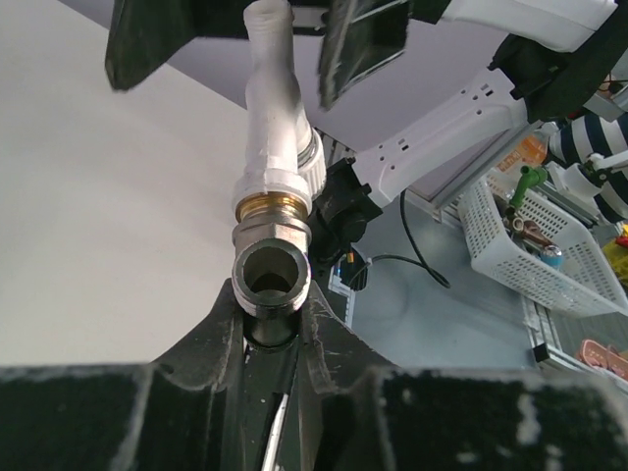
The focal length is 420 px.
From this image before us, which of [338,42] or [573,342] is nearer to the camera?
[338,42]

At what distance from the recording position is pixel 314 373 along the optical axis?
0.231 feet

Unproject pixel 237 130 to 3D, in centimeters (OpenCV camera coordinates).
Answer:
(-13.3, -18.4, 72.6)

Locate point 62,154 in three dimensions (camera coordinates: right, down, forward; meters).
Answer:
(-0.319, -0.103, 0.507)

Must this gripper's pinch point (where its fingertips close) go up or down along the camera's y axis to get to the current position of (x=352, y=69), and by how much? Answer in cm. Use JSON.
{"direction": "up", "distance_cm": 8.5}

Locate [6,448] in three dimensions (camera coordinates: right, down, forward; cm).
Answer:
(-2.2, 1.6, 2.9)

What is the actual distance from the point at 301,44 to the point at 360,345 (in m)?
0.75

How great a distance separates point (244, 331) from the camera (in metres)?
0.11

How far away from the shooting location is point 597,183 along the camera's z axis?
1.33 metres

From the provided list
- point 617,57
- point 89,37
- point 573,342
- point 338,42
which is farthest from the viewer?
point 573,342

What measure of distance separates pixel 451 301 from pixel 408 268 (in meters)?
0.09

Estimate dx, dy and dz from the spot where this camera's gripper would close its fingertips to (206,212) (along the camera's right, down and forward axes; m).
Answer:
(-0.136, -0.050, 0.428)

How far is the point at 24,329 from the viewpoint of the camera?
37.2cm

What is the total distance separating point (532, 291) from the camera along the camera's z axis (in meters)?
0.86

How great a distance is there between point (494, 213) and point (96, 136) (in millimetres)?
682

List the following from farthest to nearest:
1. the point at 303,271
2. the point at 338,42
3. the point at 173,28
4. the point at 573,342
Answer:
1. the point at 573,342
2. the point at 173,28
3. the point at 338,42
4. the point at 303,271

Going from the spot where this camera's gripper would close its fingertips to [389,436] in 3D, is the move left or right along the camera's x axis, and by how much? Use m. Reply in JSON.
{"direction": "right", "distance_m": 0.020}

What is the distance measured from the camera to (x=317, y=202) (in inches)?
21.86

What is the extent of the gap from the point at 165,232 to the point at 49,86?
277mm

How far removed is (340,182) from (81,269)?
0.32m

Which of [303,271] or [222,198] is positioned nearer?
[303,271]

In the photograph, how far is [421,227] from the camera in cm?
83.6

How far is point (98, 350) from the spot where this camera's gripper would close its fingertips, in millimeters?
332

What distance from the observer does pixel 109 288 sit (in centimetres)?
43.9

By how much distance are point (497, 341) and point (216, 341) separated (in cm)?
74.8

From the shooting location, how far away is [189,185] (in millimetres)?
590

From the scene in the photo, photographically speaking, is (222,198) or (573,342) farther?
(573,342)
